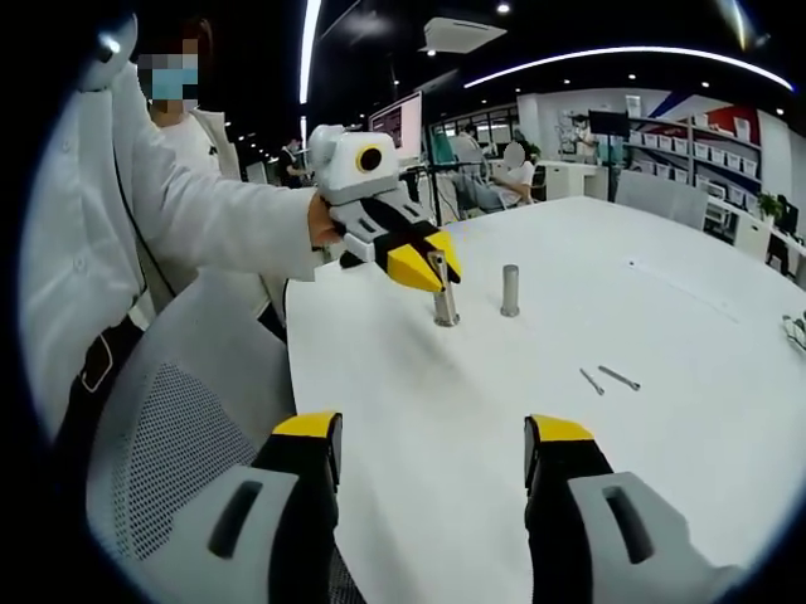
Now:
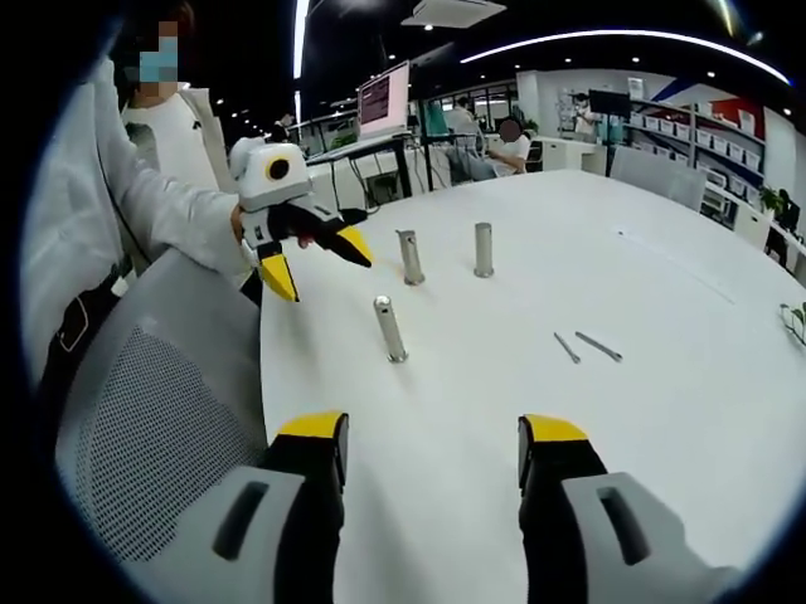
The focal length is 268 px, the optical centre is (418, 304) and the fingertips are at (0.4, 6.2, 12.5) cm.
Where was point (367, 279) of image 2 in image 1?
[398, 318]
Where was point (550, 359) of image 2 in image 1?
[575, 392]
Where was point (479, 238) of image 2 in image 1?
[506, 280]
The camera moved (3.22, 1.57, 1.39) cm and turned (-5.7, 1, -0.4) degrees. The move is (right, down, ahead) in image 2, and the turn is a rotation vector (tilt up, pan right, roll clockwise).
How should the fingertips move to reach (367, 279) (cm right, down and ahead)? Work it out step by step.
Same point in image 1: (398, 318)
Lens distortion: small
Corrected for the turn = (398, 318) rotated by (5.7, -1, 0.4) degrees = (393, 291)
Shift in x = 393 - 367 = 26 px
Pixels from centre = 393 - 418 = -25 px
Depth = (focal length * move right - pixels from centre * move ahead) / shift = (268 * 3.22 - (-25) * 1.39) / 26 = (862.96 - (-34.75)) / 26 = 897.71 / 26 = 34.5 cm
Right of the camera ≈ -6.8 cm
Down from the camera ≈ -3.2 cm
From the fingertips = (right, down, depth) - fingertips = (-6.8, -3.2, 34.5) - (0.4, 6.2, 12.5) = (-7.2, -9.4, 22.0) cm
Would the fingertips close on that exact spot? no
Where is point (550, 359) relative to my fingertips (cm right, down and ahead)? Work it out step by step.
Same point in image 1: (575, 392)
Lens distortion: too large to triangulate
Estimated depth ≈ 20.2 cm
Right of the camera ≈ 11.0 cm
Down from the camera ≈ 4.7 cm
From the fingertips = (right, down, depth) - fingertips = (11.0, 4.7, 20.2) - (0.4, 6.2, 12.5) = (10.6, -1.5, 7.7) cm
Would the fingertips close on that exact spot? no
